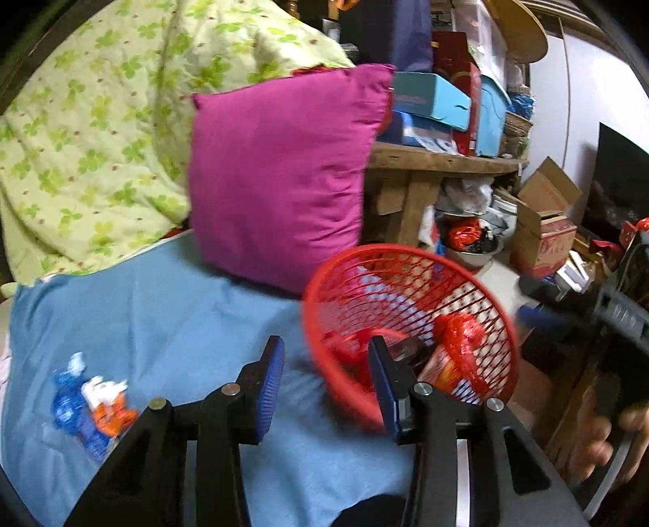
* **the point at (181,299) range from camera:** 0.42 m
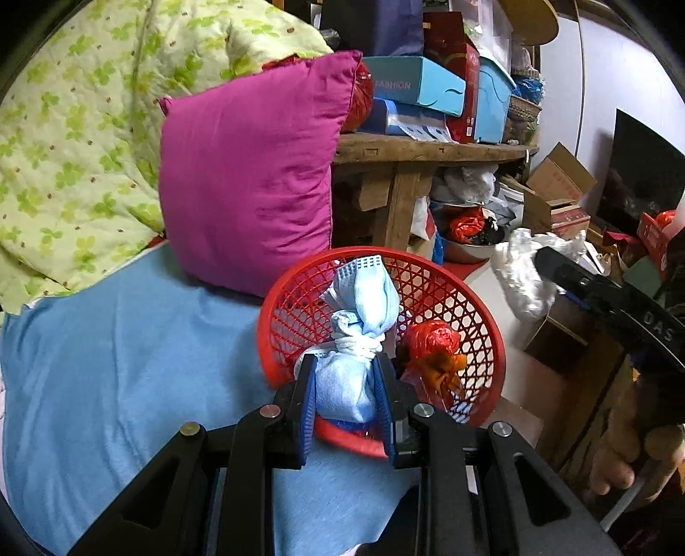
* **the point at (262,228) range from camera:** 0.31 m
